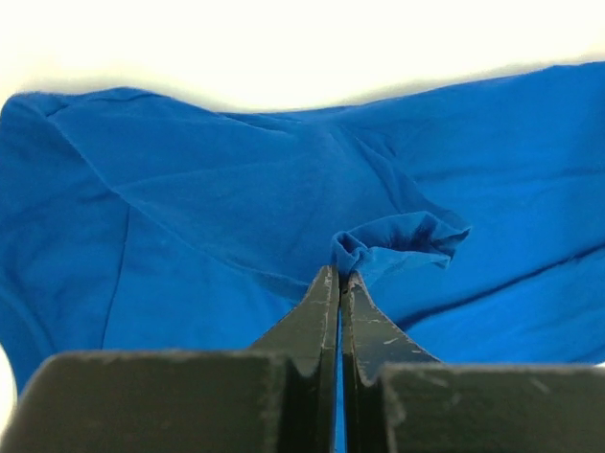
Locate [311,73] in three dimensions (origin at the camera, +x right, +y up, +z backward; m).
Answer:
(0.007, 0.112, -0.303)

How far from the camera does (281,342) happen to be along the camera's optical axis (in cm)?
8.4

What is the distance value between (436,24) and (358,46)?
0.074 m

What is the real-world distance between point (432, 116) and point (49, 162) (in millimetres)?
270

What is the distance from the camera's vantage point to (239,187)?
292 millimetres

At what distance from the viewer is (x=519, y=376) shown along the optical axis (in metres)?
0.031

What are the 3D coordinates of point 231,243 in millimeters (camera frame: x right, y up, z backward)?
(-47, -12, -287)

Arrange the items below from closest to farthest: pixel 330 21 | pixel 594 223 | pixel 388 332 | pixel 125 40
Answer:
pixel 388 332 < pixel 125 40 < pixel 330 21 < pixel 594 223

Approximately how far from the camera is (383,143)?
320 mm

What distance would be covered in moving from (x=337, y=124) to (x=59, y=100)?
0.177 metres

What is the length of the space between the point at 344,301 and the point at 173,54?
23.1cm

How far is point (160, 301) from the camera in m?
0.296

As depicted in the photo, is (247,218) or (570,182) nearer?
(247,218)

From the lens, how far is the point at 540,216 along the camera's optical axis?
1.256 ft

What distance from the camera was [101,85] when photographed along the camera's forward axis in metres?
0.267

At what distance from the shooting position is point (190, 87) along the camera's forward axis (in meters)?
0.281

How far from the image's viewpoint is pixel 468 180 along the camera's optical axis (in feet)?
1.141

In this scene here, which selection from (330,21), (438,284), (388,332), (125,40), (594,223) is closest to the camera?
(388,332)

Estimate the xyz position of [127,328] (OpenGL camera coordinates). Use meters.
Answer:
(-0.118, -0.069, -0.292)

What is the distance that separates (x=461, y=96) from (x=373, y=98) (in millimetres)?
71

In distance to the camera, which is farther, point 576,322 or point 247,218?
point 576,322

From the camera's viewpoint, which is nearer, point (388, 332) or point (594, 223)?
point (388, 332)

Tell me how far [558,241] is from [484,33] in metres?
0.215
